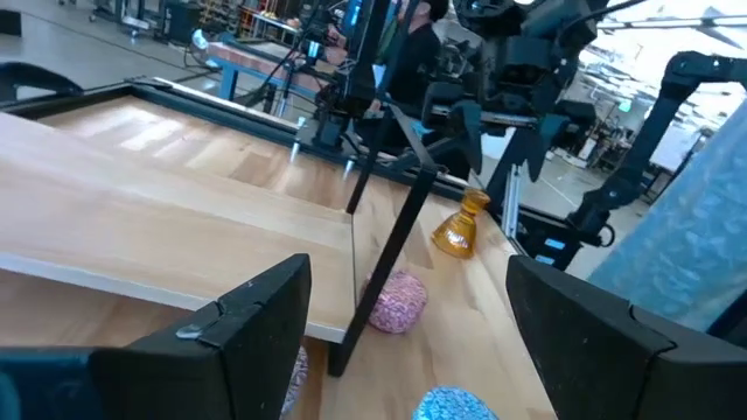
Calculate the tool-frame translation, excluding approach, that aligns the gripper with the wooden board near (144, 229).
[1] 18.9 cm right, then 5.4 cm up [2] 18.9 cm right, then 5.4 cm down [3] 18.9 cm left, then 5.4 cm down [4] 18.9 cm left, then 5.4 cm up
3
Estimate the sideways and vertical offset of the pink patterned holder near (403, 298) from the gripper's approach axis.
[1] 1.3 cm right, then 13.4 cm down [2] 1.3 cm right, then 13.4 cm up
1
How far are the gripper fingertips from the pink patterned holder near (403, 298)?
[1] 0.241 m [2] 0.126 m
1
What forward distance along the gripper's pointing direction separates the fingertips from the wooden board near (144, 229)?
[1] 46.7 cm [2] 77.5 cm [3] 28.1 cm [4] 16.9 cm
4
